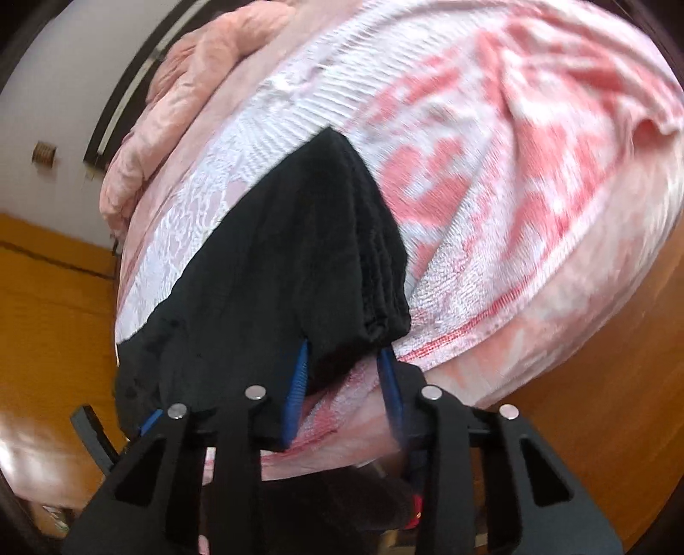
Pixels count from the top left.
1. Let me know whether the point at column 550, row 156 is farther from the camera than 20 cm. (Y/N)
N
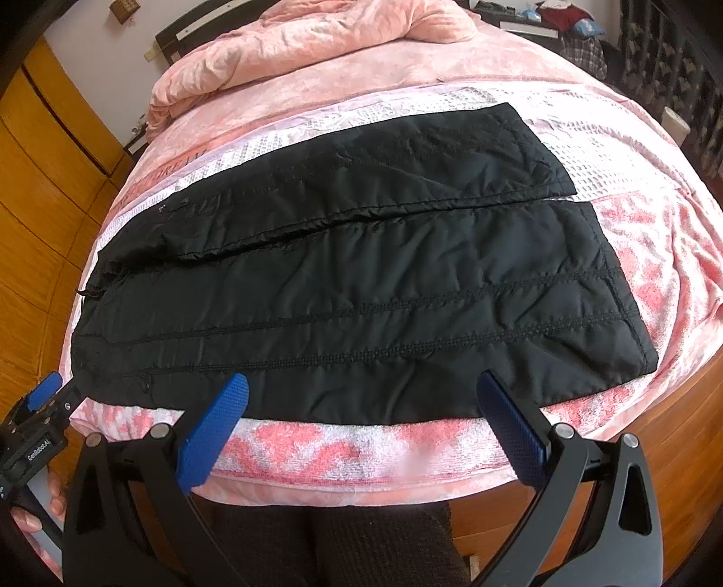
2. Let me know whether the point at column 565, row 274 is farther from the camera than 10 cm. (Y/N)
Y
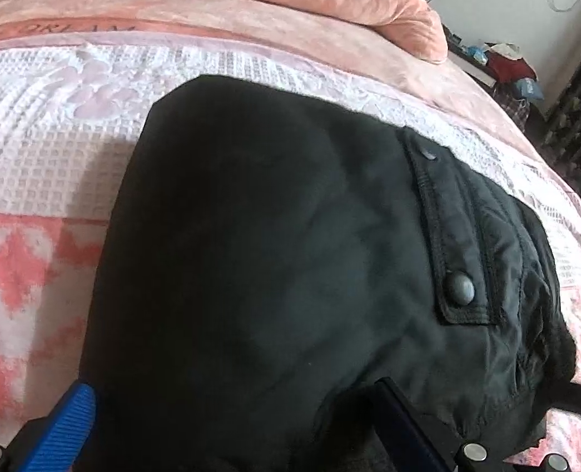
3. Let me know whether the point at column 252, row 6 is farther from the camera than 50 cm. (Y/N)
Y
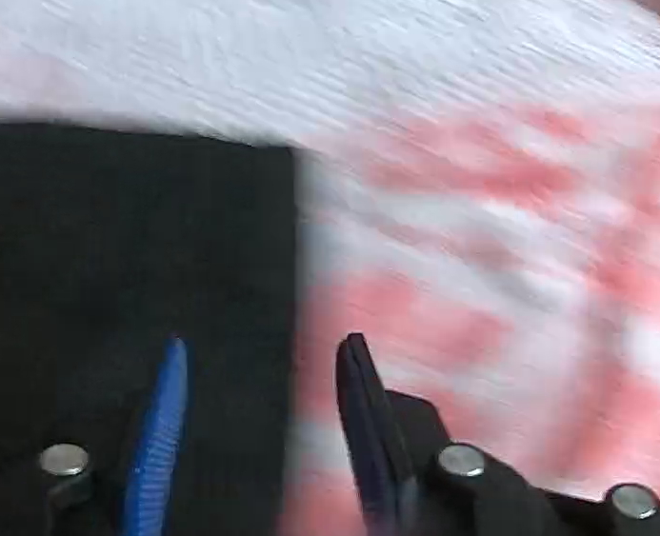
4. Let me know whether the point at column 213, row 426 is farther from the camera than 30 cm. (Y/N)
N
